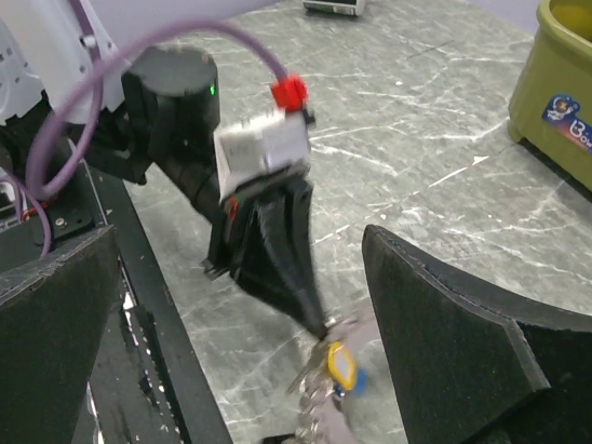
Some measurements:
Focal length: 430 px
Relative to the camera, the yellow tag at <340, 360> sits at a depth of 0.318m.
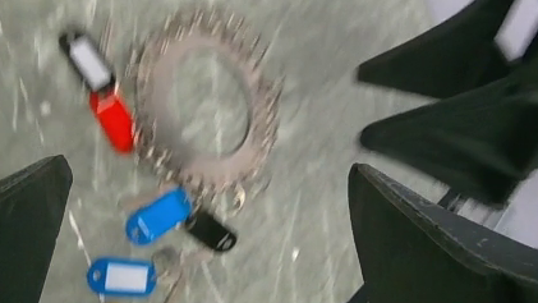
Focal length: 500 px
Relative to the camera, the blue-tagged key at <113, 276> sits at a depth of 0.311m.
